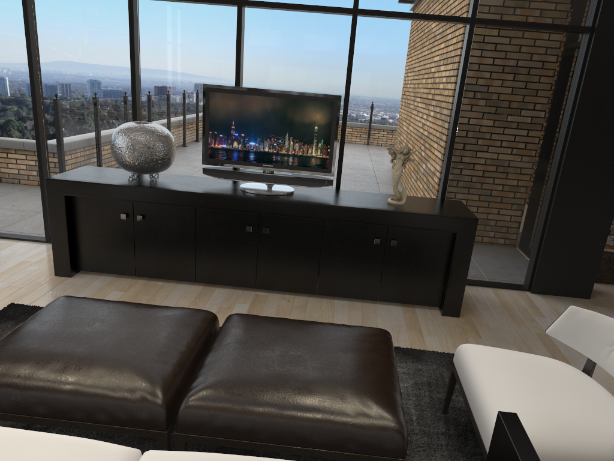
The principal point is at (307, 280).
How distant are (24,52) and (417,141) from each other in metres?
3.21

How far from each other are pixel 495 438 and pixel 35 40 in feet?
14.7

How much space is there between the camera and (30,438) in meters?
1.50

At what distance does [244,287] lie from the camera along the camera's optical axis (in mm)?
4003

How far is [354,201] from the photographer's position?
3805 mm

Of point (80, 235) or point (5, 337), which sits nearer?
point (5, 337)

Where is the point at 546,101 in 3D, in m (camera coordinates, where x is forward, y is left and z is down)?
(4.04, -1.83, -1.37)

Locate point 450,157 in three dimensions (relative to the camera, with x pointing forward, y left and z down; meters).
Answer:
(4.19, -1.13, -0.98)

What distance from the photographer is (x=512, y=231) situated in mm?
4404

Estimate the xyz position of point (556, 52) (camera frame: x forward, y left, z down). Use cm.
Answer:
(392, -185, -169)

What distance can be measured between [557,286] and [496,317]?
89 cm

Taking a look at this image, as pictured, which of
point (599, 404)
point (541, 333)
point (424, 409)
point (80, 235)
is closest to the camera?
point (599, 404)

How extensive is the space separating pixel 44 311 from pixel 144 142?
1.75 meters

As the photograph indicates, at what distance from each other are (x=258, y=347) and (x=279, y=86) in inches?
105

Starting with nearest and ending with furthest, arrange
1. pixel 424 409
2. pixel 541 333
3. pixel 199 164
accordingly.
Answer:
pixel 424 409 → pixel 541 333 → pixel 199 164

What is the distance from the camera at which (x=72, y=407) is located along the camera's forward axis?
1.88 metres

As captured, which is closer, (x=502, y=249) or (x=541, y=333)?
(x=541, y=333)

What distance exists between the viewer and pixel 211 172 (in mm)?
3945

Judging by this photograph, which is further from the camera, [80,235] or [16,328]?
[80,235]

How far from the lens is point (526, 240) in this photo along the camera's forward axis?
4.42 metres

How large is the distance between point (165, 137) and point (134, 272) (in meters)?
1.04

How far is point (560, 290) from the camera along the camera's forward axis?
175 inches

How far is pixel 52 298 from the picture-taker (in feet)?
11.9
